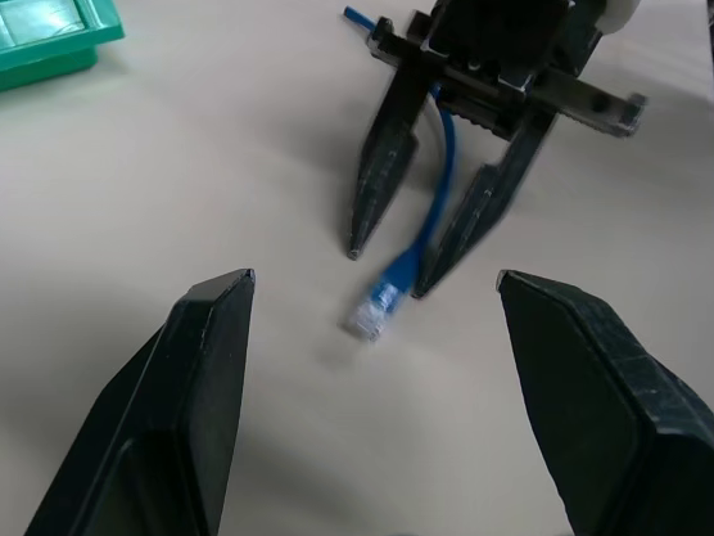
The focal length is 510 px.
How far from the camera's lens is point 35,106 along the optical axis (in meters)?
0.213

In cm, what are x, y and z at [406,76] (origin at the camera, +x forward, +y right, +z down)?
(17.9, 1.7, -6.8)

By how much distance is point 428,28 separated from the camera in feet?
0.566

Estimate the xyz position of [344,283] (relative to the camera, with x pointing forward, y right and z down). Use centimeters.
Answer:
(17.3, -0.4, 0.5)

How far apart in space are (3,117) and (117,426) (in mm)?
207

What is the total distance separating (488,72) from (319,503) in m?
0.135

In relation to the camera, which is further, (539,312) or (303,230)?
(303,230)

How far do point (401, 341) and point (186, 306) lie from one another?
95 millimetres

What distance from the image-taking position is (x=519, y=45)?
0.154 meters

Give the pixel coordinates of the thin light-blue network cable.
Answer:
[439,197]

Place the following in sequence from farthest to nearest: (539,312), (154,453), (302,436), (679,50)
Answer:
(679,50)
(302,436)
(539,312)
(154,453)

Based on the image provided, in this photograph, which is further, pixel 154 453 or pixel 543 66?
pixel 543 66

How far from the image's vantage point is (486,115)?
0.180 meters

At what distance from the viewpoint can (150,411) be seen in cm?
6.1

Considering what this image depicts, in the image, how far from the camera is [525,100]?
16.4 centimetres

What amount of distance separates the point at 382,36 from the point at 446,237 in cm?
7.6

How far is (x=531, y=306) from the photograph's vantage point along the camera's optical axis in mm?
91

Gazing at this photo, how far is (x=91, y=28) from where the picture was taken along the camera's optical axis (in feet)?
0.691
